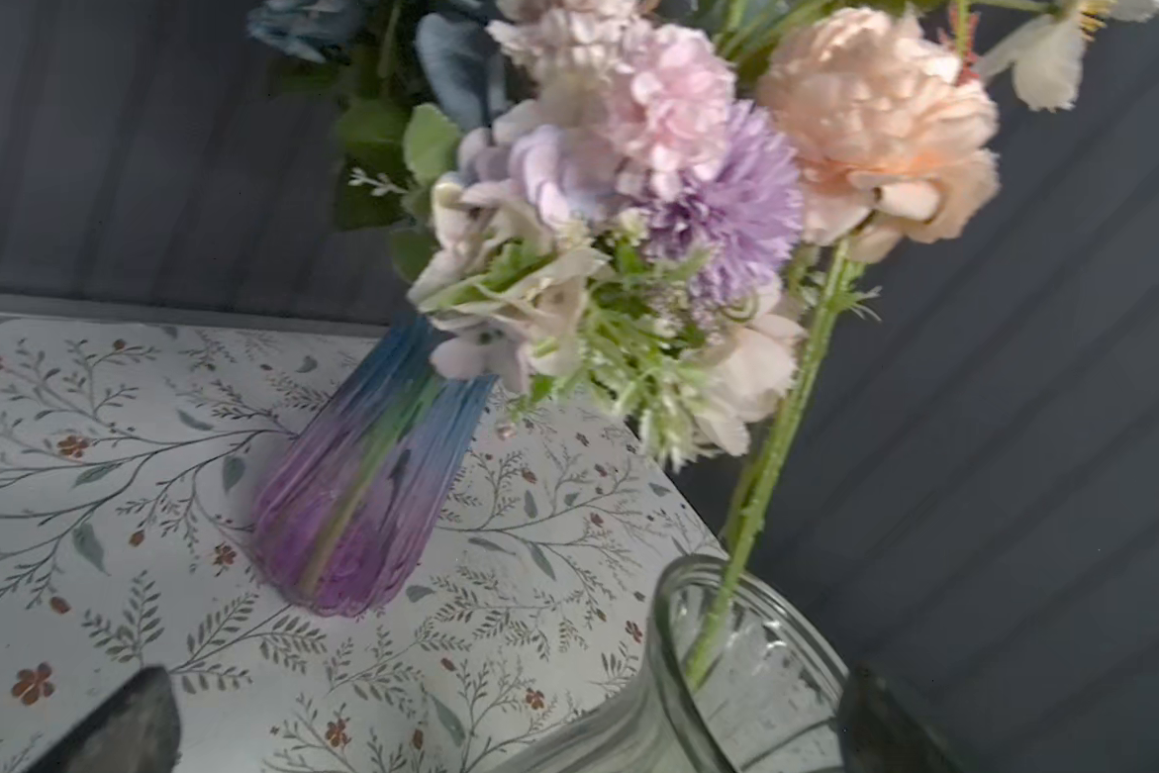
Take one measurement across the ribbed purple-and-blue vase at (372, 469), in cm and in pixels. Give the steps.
Real span ≈ 8.7 cm
Edge pixels: (308, 425), (438, 516)
Apparent span = sqrt((438 - 308)^2 + (516 - 425)^2) = 159 px
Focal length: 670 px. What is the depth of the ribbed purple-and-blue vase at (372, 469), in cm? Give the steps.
Distance from the camera = focal length * real span / apparent span = 670 * 8.7 / 159 = 36.7 cm
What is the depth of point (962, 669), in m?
0.609
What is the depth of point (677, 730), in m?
0.192
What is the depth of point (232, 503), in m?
0.421
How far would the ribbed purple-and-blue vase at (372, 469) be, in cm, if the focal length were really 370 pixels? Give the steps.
Distance from the camera = focal length * real span / apparent span = 370 * 8.7 / 159 = 20.2 cm
